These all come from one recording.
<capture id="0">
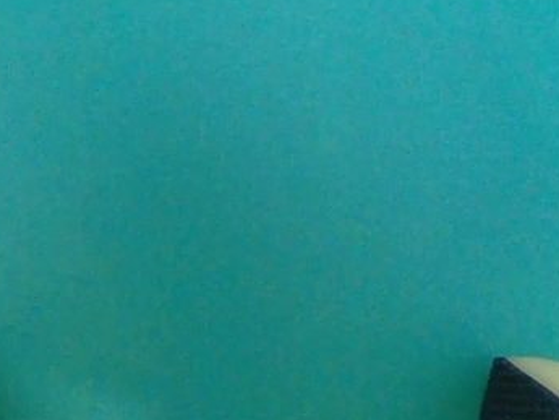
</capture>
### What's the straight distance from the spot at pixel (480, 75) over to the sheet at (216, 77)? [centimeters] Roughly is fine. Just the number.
4

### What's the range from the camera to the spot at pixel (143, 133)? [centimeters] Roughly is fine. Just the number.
9

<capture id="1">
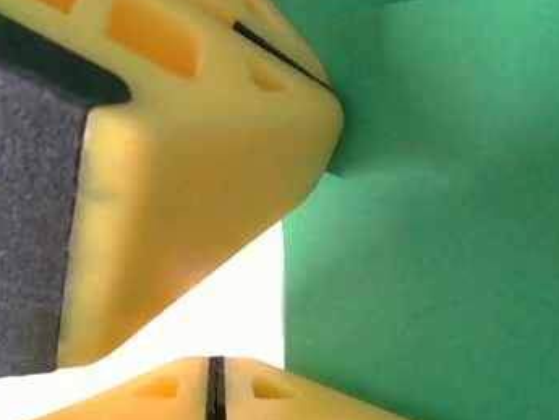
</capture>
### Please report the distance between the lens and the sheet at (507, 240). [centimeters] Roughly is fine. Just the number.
7

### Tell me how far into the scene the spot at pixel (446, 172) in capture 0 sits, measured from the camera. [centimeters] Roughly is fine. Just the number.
9

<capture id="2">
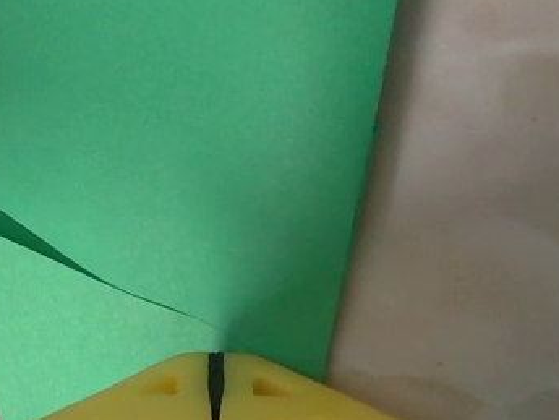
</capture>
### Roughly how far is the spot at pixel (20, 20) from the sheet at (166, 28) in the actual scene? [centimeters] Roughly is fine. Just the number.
3

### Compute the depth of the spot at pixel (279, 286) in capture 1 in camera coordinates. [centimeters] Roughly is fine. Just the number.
10

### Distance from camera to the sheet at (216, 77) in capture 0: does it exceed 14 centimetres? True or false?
False

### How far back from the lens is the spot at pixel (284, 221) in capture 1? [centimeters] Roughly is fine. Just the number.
10

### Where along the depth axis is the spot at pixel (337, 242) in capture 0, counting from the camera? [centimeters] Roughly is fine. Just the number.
9

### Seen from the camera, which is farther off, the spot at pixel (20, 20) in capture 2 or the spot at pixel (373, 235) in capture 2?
spot at pixel (20, 20) in capture 2

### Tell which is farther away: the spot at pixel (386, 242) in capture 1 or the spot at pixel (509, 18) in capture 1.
spot at pixel (386, 242) in capture 1

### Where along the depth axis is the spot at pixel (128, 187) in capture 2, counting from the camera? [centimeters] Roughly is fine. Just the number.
10

